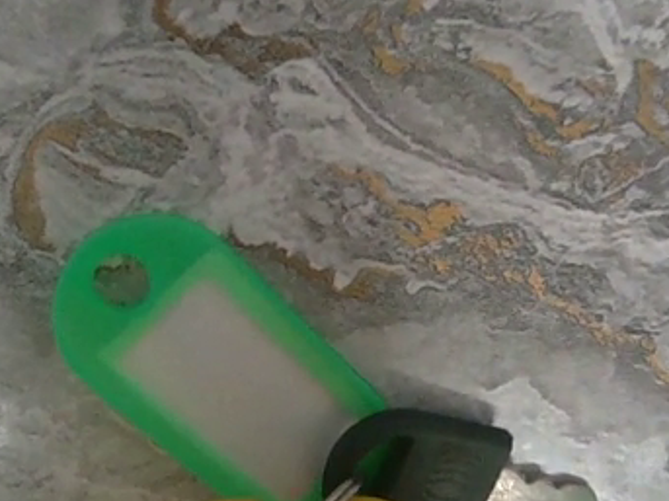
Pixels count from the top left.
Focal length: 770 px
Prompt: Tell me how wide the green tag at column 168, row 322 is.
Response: 2.2 cm

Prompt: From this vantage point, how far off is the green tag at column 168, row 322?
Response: 8.6 cm

